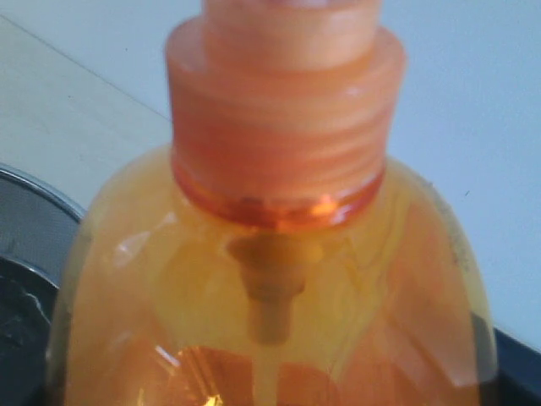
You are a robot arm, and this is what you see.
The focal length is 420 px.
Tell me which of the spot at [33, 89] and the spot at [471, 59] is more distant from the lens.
The spot at [33, 89]
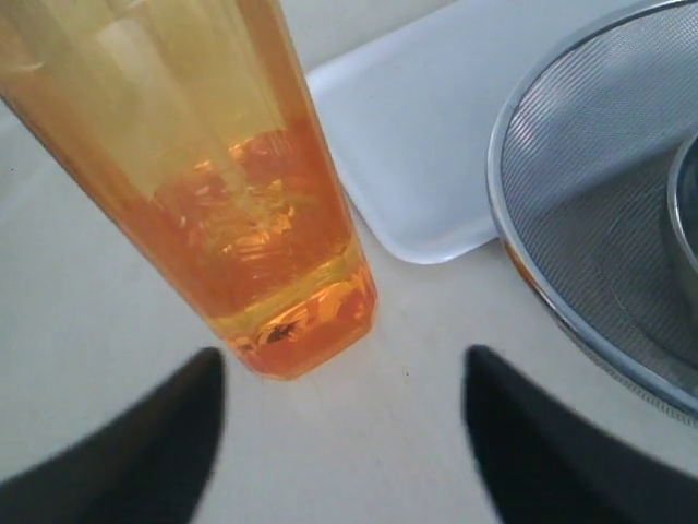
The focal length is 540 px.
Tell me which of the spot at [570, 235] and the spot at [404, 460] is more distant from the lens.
The spot at [570, 235]
